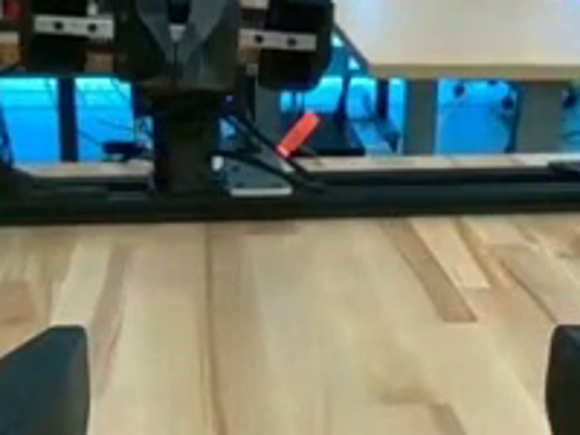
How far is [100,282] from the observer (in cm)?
63.3

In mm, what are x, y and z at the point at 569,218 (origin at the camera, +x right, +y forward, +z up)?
(228, 777, -1)

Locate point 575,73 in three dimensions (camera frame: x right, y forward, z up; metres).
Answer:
(0.459, 1.534, 0.231)

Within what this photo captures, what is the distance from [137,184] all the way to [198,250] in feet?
0.379

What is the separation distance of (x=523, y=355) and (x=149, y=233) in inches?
12.30

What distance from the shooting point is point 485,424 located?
0.473m

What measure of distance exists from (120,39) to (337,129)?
0.387 metres

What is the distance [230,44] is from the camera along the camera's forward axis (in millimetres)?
566

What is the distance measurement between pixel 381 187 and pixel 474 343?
26.3 centimetres

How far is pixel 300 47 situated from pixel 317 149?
0.858ft

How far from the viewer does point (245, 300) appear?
24.06 inches

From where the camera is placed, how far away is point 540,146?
1.800 meters

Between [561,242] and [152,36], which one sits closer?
[152,36]

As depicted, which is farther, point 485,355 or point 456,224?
point 456,224

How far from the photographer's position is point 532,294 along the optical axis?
0.628 meters

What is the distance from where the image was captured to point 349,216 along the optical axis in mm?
772

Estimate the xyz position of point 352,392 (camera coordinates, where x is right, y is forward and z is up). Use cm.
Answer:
(3.3, 50.2, -9.3)

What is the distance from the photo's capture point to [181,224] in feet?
2.470

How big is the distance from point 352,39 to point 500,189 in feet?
3.335

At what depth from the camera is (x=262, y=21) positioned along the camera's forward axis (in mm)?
585
